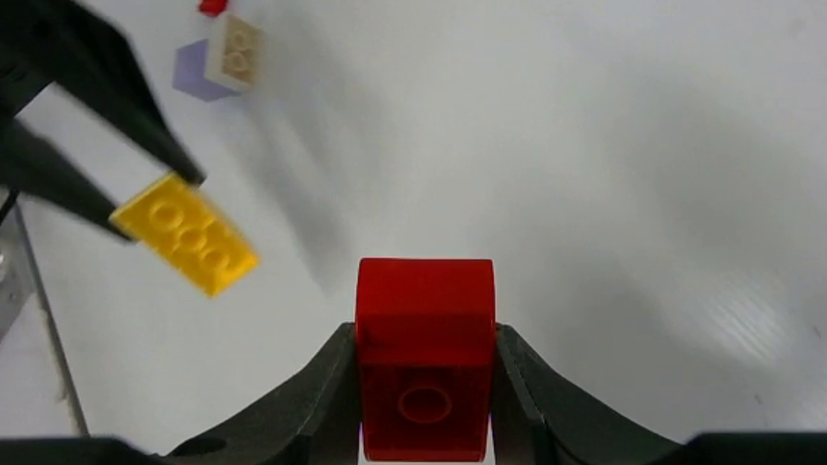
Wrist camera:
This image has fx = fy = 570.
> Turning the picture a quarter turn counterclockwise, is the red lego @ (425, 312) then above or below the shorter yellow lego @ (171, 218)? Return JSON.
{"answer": "above"}
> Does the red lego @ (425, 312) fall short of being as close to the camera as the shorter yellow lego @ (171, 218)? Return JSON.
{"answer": "no"}
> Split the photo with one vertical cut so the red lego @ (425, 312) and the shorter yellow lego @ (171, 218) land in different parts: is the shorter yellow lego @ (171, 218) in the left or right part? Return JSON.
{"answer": "left"}
